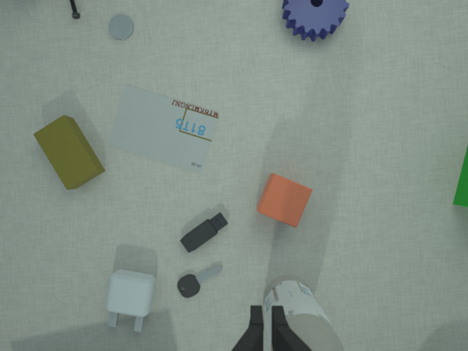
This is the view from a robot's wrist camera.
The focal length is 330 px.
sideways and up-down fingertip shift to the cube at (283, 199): Right: 19 mm; up: 43 mm.
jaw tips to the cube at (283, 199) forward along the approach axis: 98 mm.
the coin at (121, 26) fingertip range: 261 mm.
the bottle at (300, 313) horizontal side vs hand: Right.
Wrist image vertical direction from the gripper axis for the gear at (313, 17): Up.
